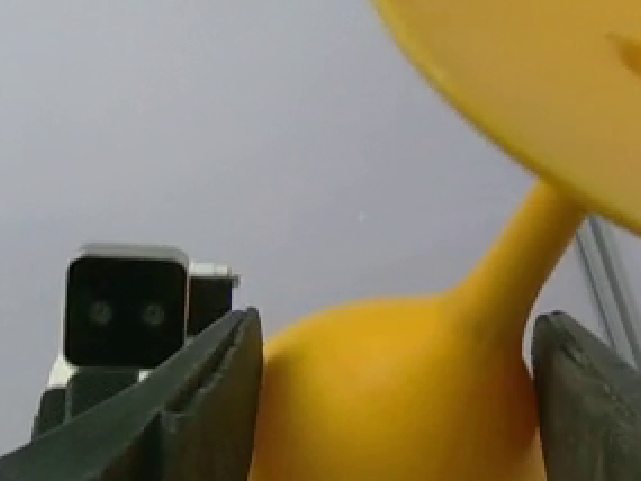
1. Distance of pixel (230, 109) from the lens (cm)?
80.8
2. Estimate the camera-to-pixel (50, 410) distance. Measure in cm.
28.9
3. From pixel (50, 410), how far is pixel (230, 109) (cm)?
54.7
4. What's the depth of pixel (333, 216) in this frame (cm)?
81.4
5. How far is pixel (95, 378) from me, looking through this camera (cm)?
29.3
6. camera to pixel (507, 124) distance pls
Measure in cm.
9.3
